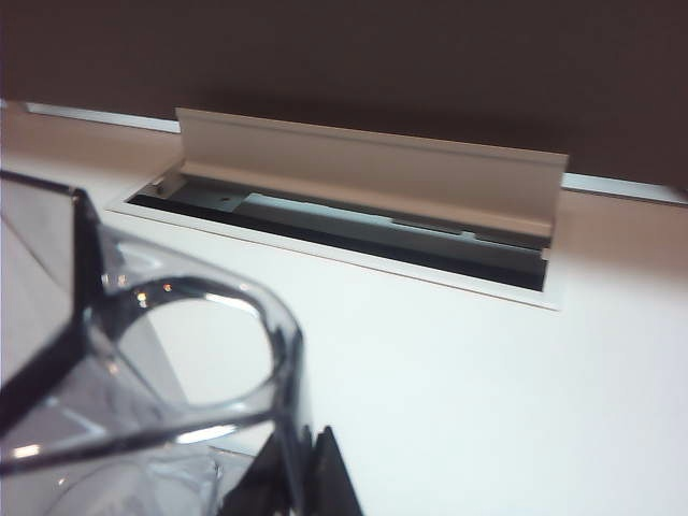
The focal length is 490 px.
Could you estimate how much farther pixel 303,83 is from the camera than pixel 417,43, in cm? Roughly is fine.

6 centimetres

Could you estimate how much farther pixel 185,244 is from the camera than pixel 524,294, in cm? Roughly is fine.

7 centimetres

What's the distance to pixel 439,41 from the camera position, in cm? Roughly is fine.

37 centimetres

Q: distance between pixel 598,287 and pixel 524,294, in cm? Roughly is fine.

5 centimetres

